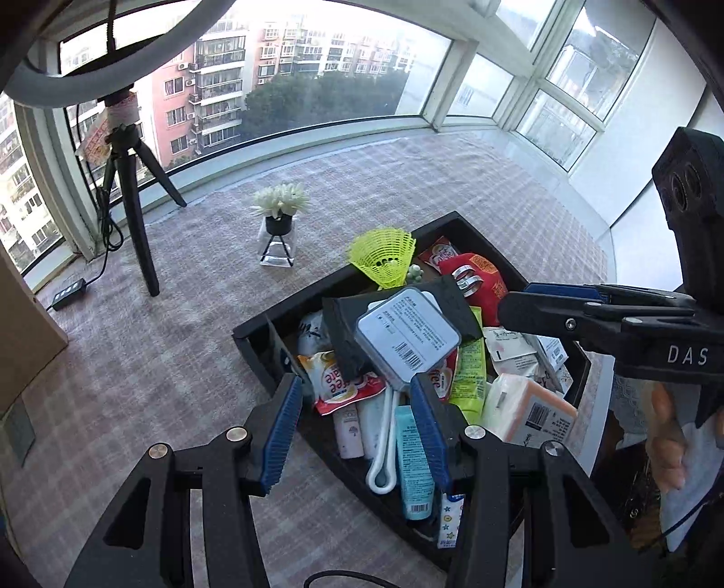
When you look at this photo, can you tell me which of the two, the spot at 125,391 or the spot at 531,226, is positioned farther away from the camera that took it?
The more distant is the spot at 531,226.
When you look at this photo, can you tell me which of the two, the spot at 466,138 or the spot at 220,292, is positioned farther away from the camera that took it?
The more distant is the spot at 466,138.
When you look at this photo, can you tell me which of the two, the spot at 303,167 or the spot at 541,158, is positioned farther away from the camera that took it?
The more distant is the spot at 541,158.
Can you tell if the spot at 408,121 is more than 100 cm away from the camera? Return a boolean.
False
